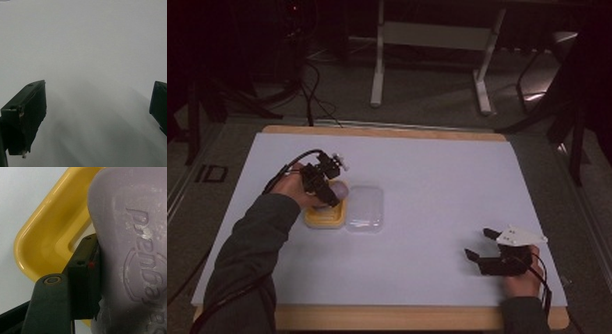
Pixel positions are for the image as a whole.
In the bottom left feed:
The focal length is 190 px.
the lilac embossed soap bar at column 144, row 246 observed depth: 0.067m
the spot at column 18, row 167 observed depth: 0.169m
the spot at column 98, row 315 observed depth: 0.084m
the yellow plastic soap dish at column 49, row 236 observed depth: 0.150m
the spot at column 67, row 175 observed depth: 0.120m
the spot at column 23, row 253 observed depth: 0.137m
